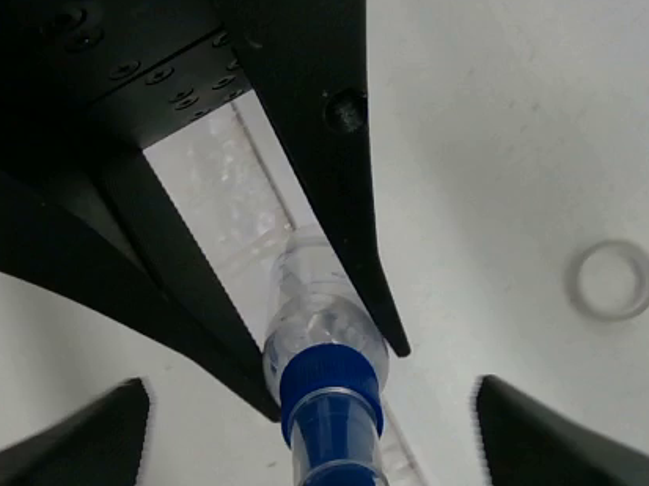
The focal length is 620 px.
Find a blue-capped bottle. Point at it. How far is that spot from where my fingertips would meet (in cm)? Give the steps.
Where the fingertips would meet: pixel (313, 368), depth ≈ 14.9 cm
Blue-capped bottle: pixel (326, 348), depth ≈ 13.9 cm
Ahead = object depth - fingertip depth = 13.9 - 14.9 = -1.0 cm
Right of the fingertips ≈ 0.3 cm
Down from the fingertips ≈ -0.6 cm
Straight-line distance = sqrt(ahead^2 + right^2 + down^2) = sqrt((-1.0)^2 + 0.3^2 + (-0.6)^2) = 1.2 cm
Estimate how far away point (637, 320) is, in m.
0.394
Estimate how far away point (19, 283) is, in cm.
54.8
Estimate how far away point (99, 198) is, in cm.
11.6
